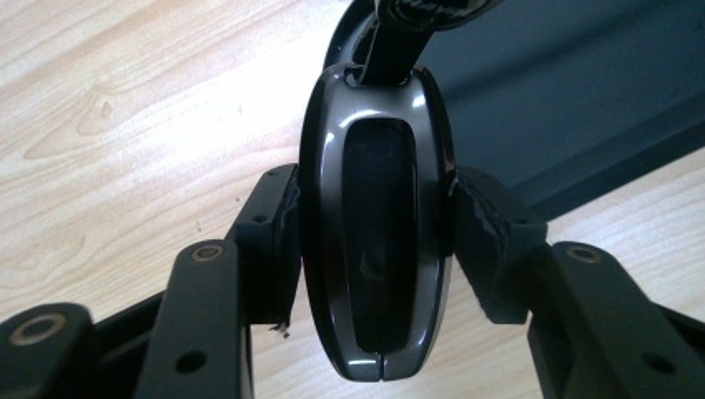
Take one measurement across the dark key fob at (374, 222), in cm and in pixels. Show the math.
True size ~ 4.3 cm
Opposite edges: (300, 222), (449, 222)
Apparent size = 449 - 300 = 149 px
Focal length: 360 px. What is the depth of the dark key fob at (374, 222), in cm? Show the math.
Depth = focal length * true size / apparent size = 360 * 4.3 / 149 = 10.4 cm
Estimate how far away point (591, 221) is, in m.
0.223
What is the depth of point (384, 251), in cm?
10.4
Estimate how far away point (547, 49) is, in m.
0.207
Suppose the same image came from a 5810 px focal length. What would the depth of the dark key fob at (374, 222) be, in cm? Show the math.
Depth = focal length * true size / apparent size = 5810 * 4.3 / 149 = 167.7 cm
